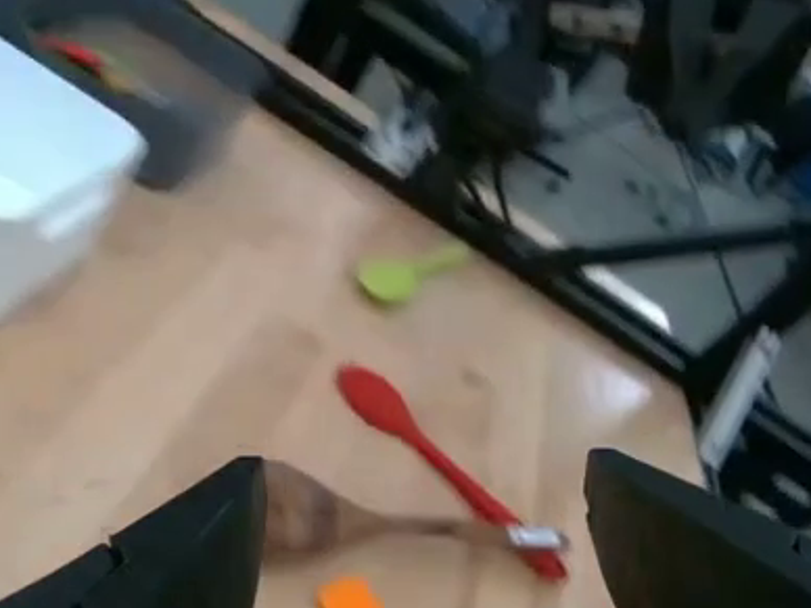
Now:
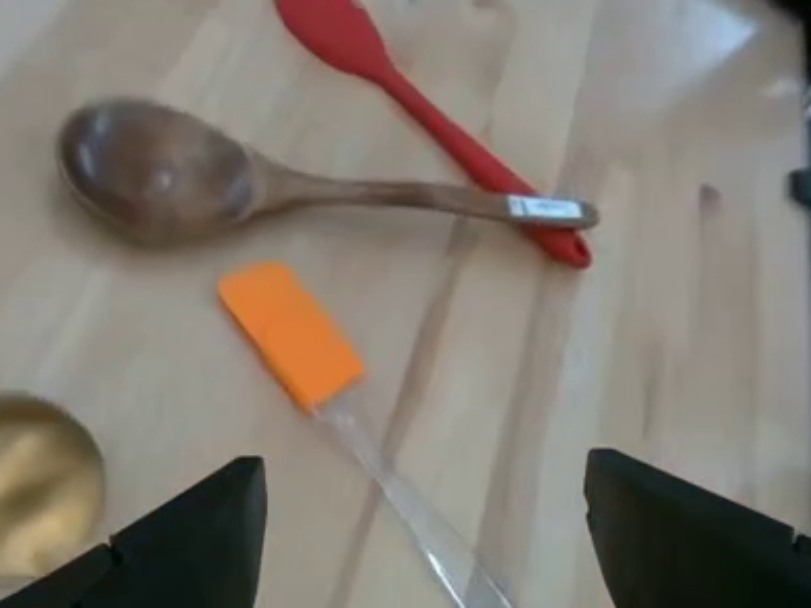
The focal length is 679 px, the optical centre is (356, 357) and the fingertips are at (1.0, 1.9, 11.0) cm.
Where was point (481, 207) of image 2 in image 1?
[490, 537]
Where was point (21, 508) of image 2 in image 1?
out of view
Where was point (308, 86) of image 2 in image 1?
[363, 442]
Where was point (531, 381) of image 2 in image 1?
out of view
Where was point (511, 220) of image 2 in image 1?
[510, 546]
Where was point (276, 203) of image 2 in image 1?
[353, 533]
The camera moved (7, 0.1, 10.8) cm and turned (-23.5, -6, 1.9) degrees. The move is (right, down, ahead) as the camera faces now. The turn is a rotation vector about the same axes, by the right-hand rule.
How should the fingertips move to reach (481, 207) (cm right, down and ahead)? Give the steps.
In image 1: (490, 537)
Lens distortion: small
Corrected for the turn = (490, 537) rotated by (23.5, 6, -1.9) degrees = (564, 249)
Disparity in x = 564 - 481 = 83 px
Pixels from centre = 564 - 356 = 208 px
Depth = (focal length * move right - pixels from centre * move ahead) / disparity = (679 * 7 - 208 * 10.8) / 83 = (4753 - 2246.4) / 83 = 2506.6 / 83 = 30.2 cm
Right of the camera = (x - centre x) * depth / focal length = (481 - 356) * 30.2 / 679 = 5.6 cm
Down from the camera = (y - centre y) * depth / focal length = (207 - 357) * 30.2 / 679 = -6.7 cm
From the fingertips = (right, down, depth) - fingertips = (5.6, -6.7, 30.2) - (1.0, 1.9, 11.0) = (4.6, -8.6, 19.2) cm
Is that point where the fingertips would close? no
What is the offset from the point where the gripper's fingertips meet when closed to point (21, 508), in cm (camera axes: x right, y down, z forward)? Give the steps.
In image 1: out of view, so can't triangulate
Estimated depth: about 18.4 cm
Right of the camera = (x - centre x) * depth / focal length = (21 - 356) * 18.4 / 679 = -9.1 cm
Down from the camera = (y - centre y) * depth / focal length = (508 - 357) * 18.4 / 679 = 4.1 cm
From the fingertips = (right, down, depth) - fingertips = (-9.1, 4.1, 18.4) - (1.0, 1.9, 11.0) = (-10.1, 2.2, 7.4) cm
Is that point where the fingertips would close? no
